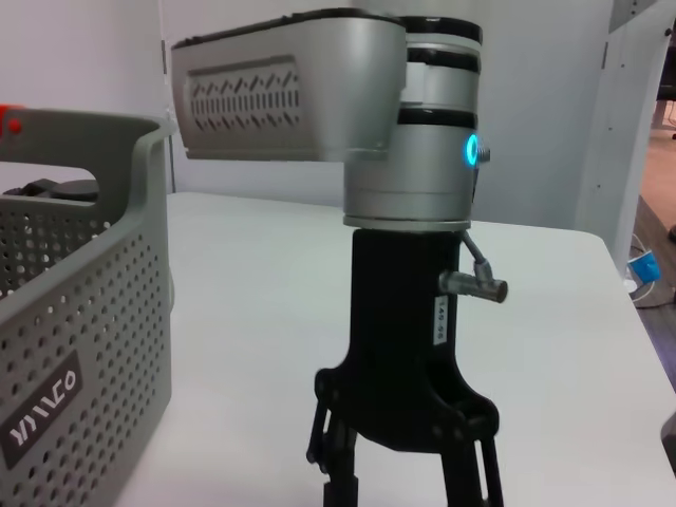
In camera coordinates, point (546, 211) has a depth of 1.042 m.
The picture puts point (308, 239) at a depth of 0.765 m.
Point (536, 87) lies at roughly 0.913 m from the camera.
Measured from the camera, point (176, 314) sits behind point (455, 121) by 0.347 m.
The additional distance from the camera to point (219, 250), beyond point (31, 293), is 0.467 m.
